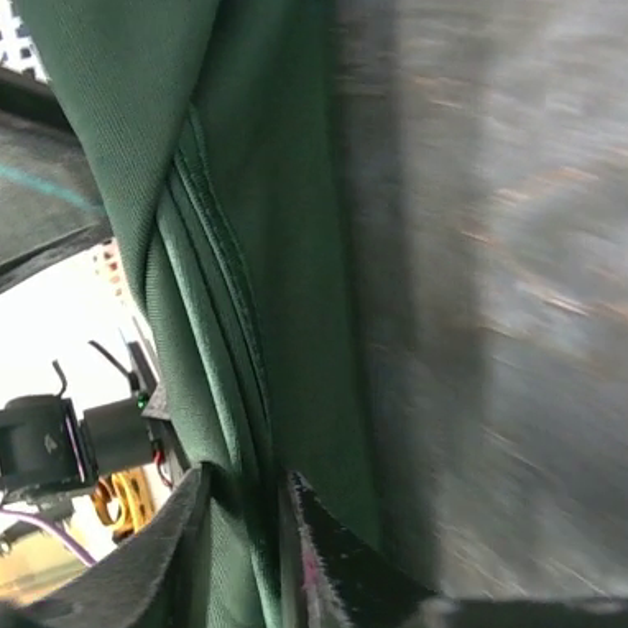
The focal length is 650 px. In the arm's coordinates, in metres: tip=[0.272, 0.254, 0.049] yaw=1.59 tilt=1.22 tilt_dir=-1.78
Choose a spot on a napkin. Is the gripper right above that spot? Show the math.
Napkin: pixel (257, 196)
Where the gripper would land: (314, 464)
Offset right in the image ~ -0.024 m
Offset up in the image ~ 0.058 m
Image right, in the arm's axes = (cos(yaw), sin(yaw)) = (cos(1.59), sin(1.59)) = (-0.019, 1.000)
Image up, in the arm's axes = (-sin(yaw), cos(yaw)) = (-1.000, -0.019)
Move = offset right * image right + offset up * image up = -0.024 * (-0.019, 1.000) + 0.058 * (-1.000, -0.019) = (-0.058, -0.025) m
Target = tip + move = (0.272, 0.254) + (-0.058, -0.025) = (0.214, 0.229) m
Length of the move = sqrt((-0.058)**2 + (-0.025)**2) = 0.063 m
Lined up (within 0.02 m)? 0.063 >= 0.02, so no
